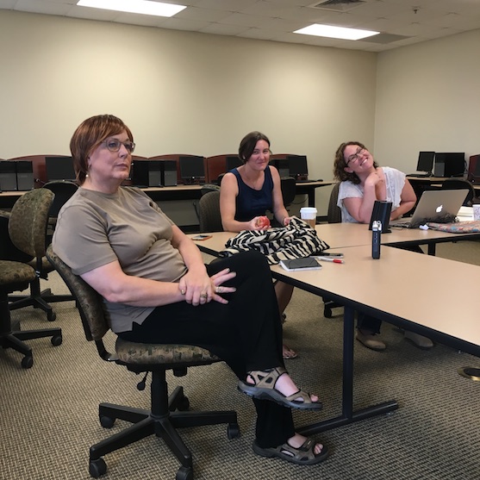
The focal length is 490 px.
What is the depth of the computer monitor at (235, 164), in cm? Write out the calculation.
Endpoints: (229, 155), (229, 171)
Actual size ≈ 22.8 cm
Size in the image = 171 - 155 = 16 px
Distance = focal length * actual size / size in the image = 490 * 22.8 / 16 = 698.2 cm
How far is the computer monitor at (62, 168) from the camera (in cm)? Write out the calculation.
Endpoints: (45, 168), (74, 168)
Actual size ≈ 34.4 cm
Size in the image = 74 - 45 = 29 px
Distance = focal length * actual size / size in the image = 490 * 34.4 / 29 = 581.2 cm
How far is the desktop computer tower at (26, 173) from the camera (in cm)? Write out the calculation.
Endpoints: (24, 160), (26, 190)
Actual size ≈ 34.0 cm
Size in the image = sqrt((26 - 24)^2 + (190 - 160)^2) = 30 px
Distance = focal length * actual size / size in the image = 490 * 34.0 / 30 = 555.3 cm
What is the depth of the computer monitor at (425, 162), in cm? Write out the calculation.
Endpoints: (431, 151), (428, 174)
Actual size ≈ 34.0 cm
Size in the image = sqrt((431 - 428)^2 + (174 - 151)^2) = 23 px
Distance = focal length * actual size / size in the image = 490 * 34.0 / 23 = 724.3 cm
